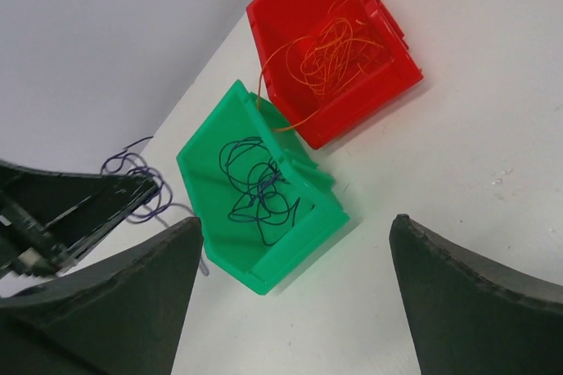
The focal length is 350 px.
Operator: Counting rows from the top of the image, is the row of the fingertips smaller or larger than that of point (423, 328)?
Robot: smaller
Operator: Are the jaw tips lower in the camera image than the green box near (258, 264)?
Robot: no
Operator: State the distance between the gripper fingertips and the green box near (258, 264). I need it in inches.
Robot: 7.7 inches
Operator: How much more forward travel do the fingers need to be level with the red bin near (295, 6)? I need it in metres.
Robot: 0.324 metres
